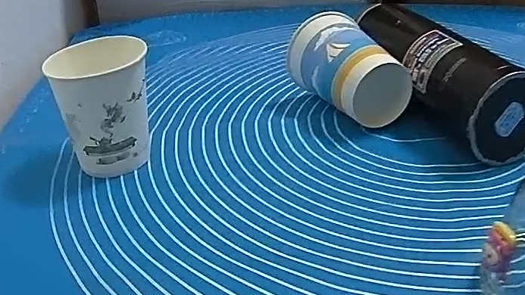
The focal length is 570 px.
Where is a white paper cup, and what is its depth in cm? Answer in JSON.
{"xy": [98, 79], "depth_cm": 32.7}
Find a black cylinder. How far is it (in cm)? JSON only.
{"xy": [485, 100], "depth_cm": 32.8}
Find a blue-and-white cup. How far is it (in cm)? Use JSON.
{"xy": [333, 59], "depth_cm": 39.6}
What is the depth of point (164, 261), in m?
0.299
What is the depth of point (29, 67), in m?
0.550
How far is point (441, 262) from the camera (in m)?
0.285
